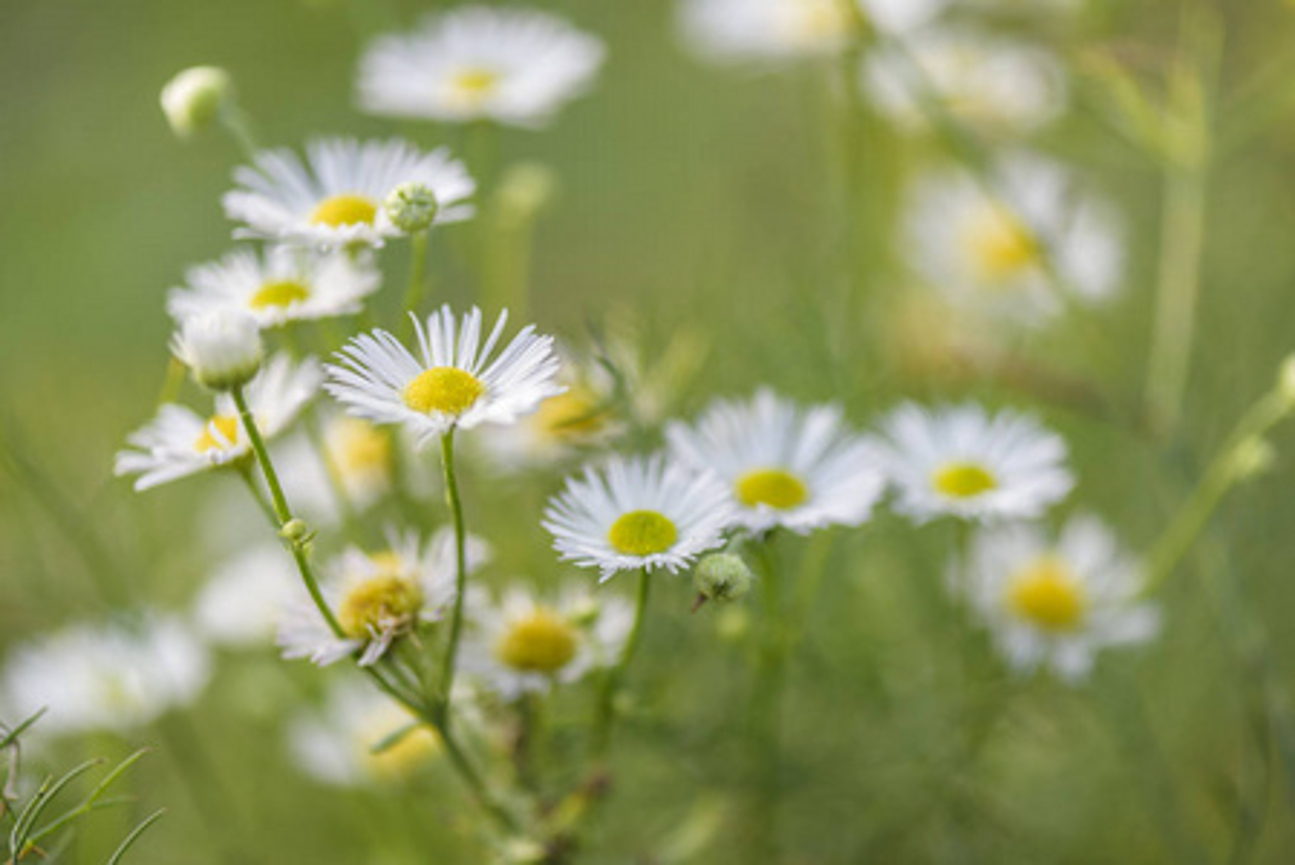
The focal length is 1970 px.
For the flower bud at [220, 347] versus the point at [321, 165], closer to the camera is the flower bud at [220, 347].
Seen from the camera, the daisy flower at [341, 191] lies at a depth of 178 mm.
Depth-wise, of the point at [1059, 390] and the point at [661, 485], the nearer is the point at [661, 485].
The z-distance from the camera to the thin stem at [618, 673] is 163 mm.
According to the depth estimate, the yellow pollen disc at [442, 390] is 153 mm from the camera.
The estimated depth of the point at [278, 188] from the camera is 177 mm.
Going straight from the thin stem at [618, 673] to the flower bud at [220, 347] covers 42 mm.
